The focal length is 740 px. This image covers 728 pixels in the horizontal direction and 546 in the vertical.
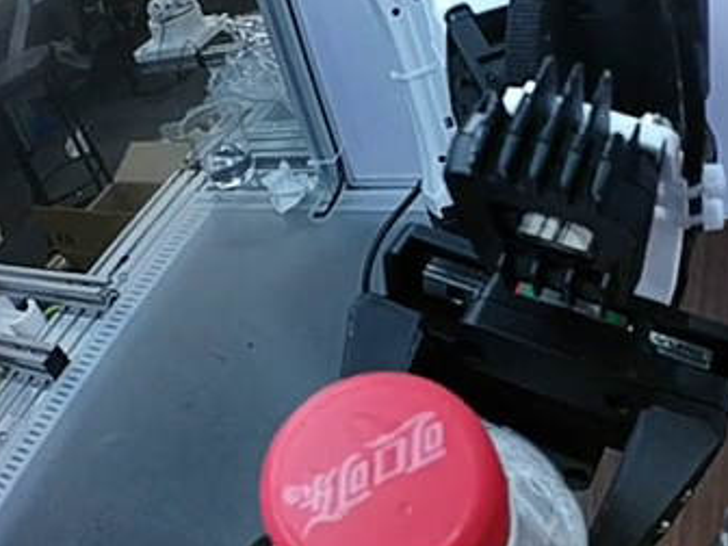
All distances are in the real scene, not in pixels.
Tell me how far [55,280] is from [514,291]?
81.1 cm

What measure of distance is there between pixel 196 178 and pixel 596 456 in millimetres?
882

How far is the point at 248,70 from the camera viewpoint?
108.1 cm

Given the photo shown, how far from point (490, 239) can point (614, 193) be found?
37mm

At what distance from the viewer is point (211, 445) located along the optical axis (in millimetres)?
630

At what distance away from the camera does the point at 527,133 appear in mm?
118

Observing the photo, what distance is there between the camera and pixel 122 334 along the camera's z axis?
30.78 inches

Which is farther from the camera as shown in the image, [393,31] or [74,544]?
[74,544]

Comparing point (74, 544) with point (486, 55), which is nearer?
point (486, 55)

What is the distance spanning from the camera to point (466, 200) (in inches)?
5.07

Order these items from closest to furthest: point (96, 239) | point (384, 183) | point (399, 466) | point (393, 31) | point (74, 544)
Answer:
point (399, 466), point (393, 31), point (74, 544), point (384, 183), point (96, 239)

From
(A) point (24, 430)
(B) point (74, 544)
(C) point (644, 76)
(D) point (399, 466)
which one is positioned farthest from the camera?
(A) point (24, 430)

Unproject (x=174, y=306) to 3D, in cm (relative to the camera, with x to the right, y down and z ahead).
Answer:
(-20.9, 3.9, 79.7)

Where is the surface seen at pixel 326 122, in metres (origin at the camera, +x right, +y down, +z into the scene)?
(-0.045, -0.170, 0.828)

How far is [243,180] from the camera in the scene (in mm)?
940

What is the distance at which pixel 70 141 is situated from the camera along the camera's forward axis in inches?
119.69

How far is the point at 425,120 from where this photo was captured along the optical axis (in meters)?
0.502

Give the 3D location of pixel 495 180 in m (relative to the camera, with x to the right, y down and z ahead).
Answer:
(0.021, -0.015, 0.118)

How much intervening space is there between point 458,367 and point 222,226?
28.88 inches

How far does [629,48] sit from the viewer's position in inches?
7.46

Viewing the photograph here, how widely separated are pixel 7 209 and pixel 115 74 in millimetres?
1070

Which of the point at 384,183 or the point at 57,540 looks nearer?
the point at 57,540

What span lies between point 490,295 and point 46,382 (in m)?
0.701
